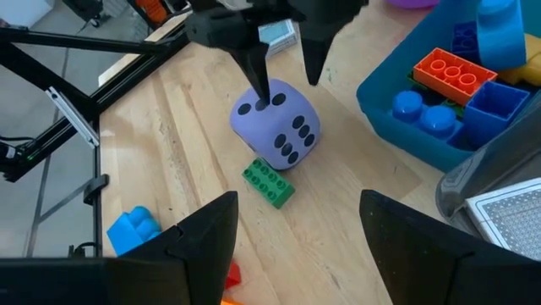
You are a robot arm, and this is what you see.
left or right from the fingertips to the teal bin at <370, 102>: right
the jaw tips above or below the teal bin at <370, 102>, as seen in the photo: below
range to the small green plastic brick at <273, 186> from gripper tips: 8.3 inches
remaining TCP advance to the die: 7.2 inches
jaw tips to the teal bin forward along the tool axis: 7.6 inches
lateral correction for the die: 0.2 inches left
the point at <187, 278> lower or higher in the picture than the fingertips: lower
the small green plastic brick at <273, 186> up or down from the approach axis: down
